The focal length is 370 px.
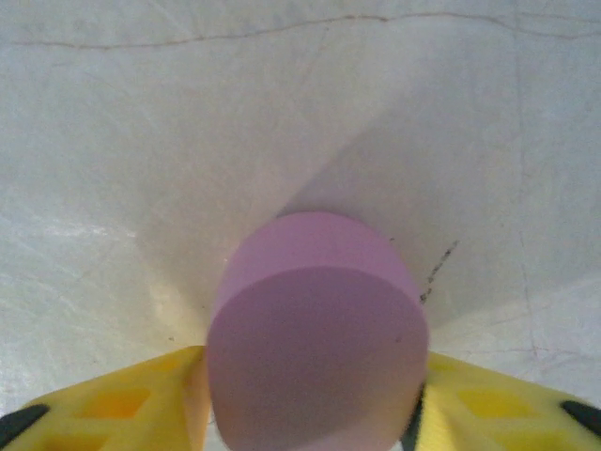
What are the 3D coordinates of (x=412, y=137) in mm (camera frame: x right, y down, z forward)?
(22, -17, 71)

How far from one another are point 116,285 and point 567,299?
111 millimetres

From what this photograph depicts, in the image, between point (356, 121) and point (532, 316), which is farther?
point (532, 316)

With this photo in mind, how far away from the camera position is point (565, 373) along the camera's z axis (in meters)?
0.106

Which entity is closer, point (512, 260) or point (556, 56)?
point (556, 56)

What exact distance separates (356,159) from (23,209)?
0.226 feet

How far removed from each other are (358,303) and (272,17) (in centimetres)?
4.9

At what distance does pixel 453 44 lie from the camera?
0.063 meters

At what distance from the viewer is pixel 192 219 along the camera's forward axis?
3.07 inches

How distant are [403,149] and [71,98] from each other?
0.203ft

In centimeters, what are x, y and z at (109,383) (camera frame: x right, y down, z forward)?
(-3.6, 3.1, 7.1)

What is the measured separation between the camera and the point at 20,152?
7.0 centimetres

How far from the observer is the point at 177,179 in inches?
2.89

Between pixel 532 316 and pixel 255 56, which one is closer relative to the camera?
pixel 255 56

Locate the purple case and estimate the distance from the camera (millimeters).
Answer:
[317, 349], 63 millimeters

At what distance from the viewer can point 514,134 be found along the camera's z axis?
7.1 cm

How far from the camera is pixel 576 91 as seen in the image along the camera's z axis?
68mm

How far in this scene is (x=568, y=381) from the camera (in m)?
0.108
